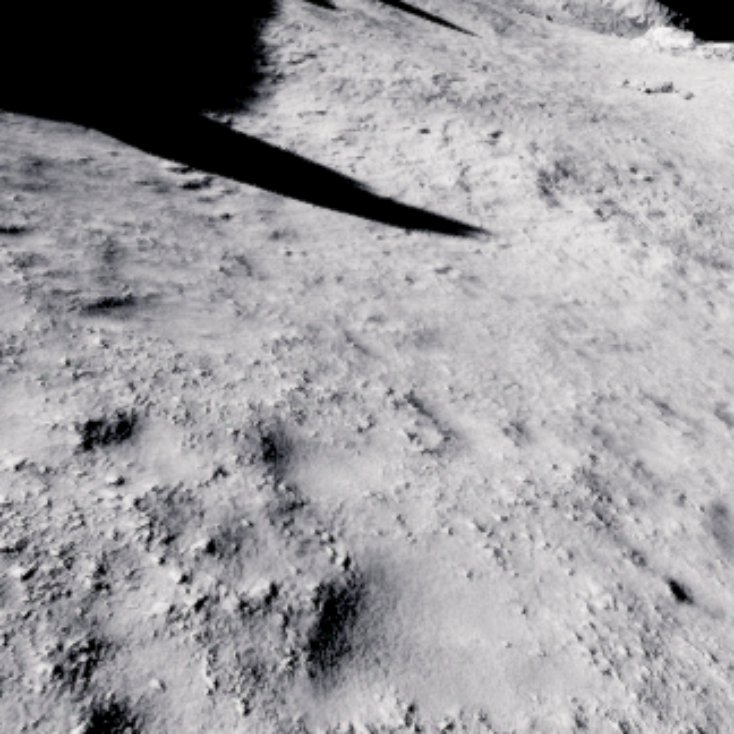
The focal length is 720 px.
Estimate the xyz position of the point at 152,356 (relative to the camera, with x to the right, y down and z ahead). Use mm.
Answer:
(-1805, -108, 6075)

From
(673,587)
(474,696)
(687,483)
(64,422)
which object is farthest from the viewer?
(687,483)

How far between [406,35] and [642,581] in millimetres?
48450

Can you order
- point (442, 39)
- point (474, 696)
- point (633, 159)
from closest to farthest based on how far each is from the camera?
1. point (474, 696)
2. point (633, 159)
3. point (442, 39)

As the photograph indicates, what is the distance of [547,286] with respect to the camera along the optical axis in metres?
14.7

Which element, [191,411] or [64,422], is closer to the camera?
[64,422]

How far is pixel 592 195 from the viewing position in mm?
23879

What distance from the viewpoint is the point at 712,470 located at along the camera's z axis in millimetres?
7893

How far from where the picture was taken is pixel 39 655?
290cm

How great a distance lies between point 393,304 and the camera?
10477mm

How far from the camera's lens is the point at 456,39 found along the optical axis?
177ft

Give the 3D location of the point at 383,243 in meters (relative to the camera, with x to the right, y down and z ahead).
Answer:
(0.33, -2.50, 14.23)

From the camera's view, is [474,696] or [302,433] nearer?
[474,696]

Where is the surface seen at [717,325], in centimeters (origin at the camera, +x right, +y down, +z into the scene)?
(712, -92, 1490)

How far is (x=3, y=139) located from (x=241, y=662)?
447 inches

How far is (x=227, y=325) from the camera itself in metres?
7.47

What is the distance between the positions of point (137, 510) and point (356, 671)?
146 centimetres

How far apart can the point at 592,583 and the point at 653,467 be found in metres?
2.88

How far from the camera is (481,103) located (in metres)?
32.5

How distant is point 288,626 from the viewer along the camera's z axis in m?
3.60

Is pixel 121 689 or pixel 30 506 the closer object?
pixel 121 689

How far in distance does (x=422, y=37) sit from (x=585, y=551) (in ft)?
167

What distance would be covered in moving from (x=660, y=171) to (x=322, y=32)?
18.5m
